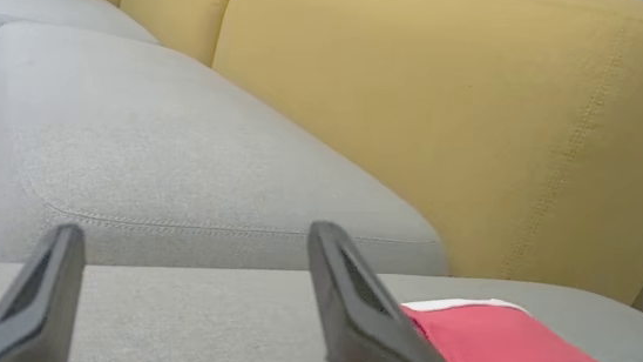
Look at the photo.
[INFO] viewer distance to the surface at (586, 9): 78.1 cm.
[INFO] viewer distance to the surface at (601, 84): 74.1 cm.
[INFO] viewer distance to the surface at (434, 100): 90.5 cm.
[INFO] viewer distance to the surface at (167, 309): 33.1 cm.
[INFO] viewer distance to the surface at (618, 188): 78.9 cm.
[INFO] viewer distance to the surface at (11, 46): 103.9 cm.
